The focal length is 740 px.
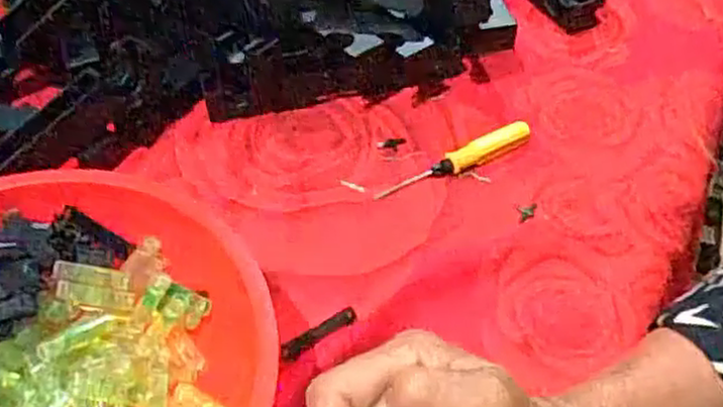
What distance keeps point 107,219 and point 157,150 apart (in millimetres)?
112

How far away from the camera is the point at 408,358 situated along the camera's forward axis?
0.923ft

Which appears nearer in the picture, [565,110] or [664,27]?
[565,110]

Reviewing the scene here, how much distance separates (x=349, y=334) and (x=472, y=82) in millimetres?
260

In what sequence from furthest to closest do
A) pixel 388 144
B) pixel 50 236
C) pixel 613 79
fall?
pixel 613 79 → pixel 388 144 → pixel 50 236

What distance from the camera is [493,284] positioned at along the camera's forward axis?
17.27 inches

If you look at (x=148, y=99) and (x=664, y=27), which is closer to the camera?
(x=148, y=99)

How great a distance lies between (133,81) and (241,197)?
0.13 metres

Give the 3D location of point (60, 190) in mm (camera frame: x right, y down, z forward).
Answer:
(-165, -7, 403)

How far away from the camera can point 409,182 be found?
1.650 ft

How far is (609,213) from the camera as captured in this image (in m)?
0.49

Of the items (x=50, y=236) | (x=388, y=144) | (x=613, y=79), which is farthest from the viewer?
(x=613, y=79)

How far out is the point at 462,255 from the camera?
1.493ft

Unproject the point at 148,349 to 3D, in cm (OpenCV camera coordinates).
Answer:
(-11.2, 7.7, 39.2)

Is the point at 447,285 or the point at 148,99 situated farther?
the point at 148,99

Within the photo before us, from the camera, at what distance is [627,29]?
0.62m

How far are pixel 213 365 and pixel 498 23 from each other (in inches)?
12.94

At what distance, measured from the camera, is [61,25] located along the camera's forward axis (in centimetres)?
51.7

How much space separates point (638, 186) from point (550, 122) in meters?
0.08

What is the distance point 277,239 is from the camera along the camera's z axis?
1.510 ft

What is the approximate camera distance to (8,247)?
0.39 m

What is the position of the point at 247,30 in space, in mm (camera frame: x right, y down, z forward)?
(-82, -125, 532)

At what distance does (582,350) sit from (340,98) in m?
0.26
